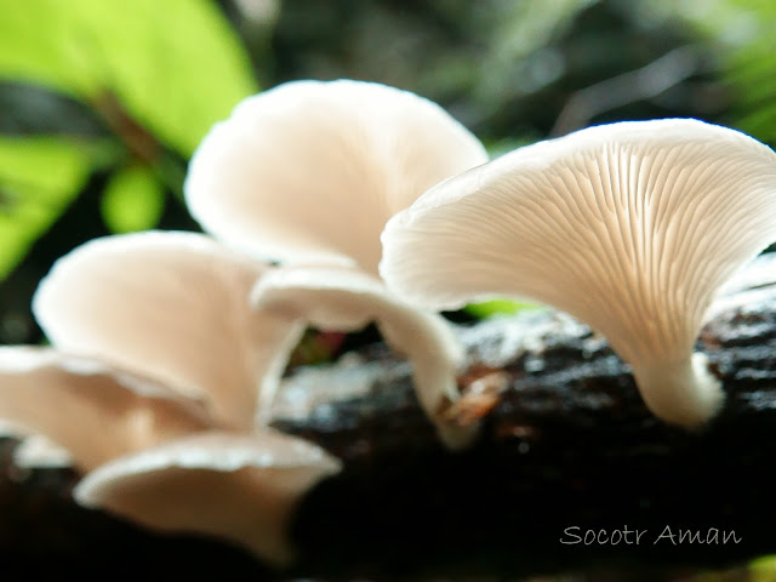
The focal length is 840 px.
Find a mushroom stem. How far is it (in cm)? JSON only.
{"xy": [680, 391], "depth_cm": 9.8}
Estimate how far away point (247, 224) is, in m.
0.127
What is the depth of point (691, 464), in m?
0.103
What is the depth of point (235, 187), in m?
0.121
